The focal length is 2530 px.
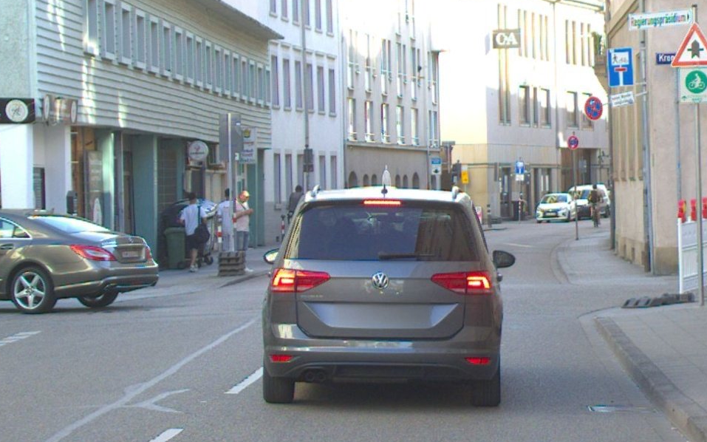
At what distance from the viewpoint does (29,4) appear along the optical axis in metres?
42.6

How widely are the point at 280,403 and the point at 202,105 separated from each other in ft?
132

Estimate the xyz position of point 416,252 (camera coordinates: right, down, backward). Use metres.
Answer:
(0.44, 0.22, -17.92)

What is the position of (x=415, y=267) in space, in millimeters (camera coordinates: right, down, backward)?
(437, 329, -17827)

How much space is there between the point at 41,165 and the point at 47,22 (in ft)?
7.86

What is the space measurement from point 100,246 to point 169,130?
74.6 feet

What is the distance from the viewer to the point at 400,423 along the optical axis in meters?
17.3

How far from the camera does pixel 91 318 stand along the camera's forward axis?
31.3m

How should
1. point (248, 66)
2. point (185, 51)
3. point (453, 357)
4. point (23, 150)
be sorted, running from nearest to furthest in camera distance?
point (453, 357)
point (23, 150)
point (185, 51)
point (248, 66)

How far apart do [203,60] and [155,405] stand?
4126cm

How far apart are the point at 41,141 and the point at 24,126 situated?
1.25ft

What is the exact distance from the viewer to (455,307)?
17.9 m

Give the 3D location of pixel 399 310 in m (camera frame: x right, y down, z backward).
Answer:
(0.33, 0.62, -17.85)

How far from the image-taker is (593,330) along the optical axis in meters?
28.0

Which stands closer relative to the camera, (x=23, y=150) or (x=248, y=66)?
(x=23, y=150)

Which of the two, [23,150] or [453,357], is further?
[23,150]

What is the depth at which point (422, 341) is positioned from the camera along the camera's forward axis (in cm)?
1788

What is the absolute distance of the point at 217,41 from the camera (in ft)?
202

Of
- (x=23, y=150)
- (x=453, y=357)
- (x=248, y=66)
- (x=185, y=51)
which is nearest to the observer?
(x=453, y=357)

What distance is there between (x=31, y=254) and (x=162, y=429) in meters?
18.4

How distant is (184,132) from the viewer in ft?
193

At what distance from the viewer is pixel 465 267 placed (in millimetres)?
17854

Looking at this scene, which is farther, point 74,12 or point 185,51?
point 185,51
